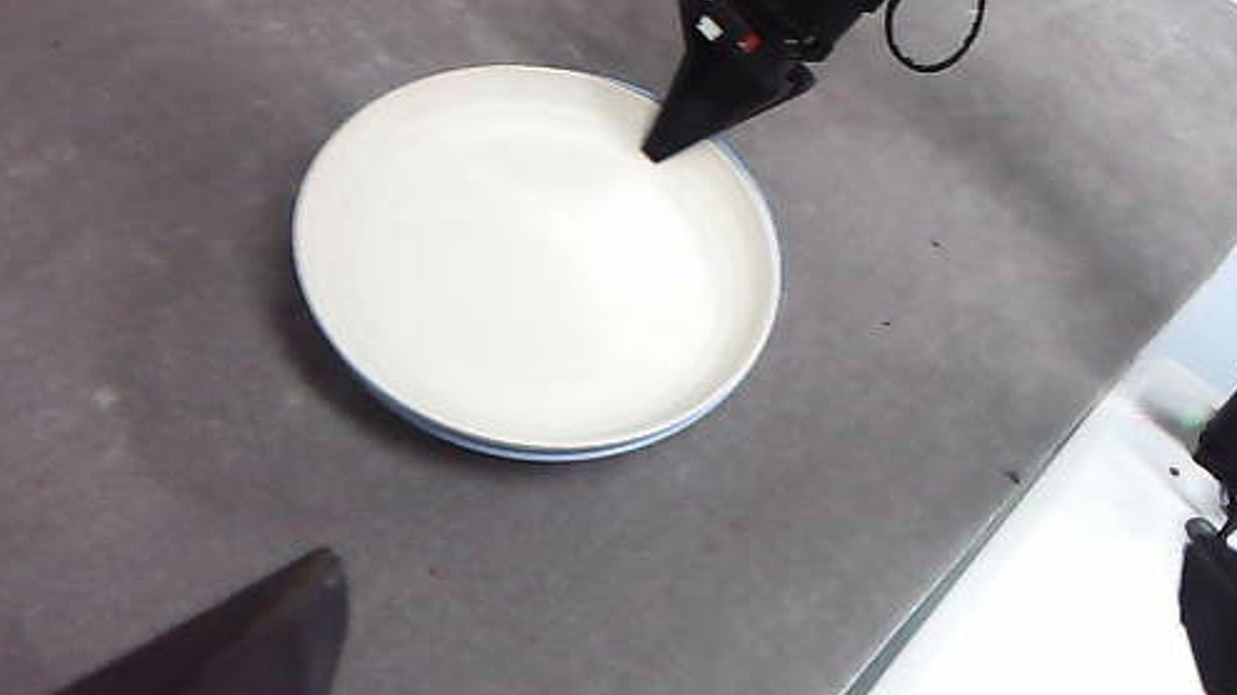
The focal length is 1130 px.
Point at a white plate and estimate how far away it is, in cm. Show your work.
Location: (541, 293)
Opposite edges: (296, 263), (778, 263)
Size in the image = 778 - 296 = 482 px
Actual size ≈ 22.0 cm
Distance from the camera = focal length * actual size / size in the image = 1130 * 22.0 / 482 = 51.6 cm
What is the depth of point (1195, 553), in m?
0.117
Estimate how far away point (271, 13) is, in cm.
63.7
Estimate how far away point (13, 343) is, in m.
0.459
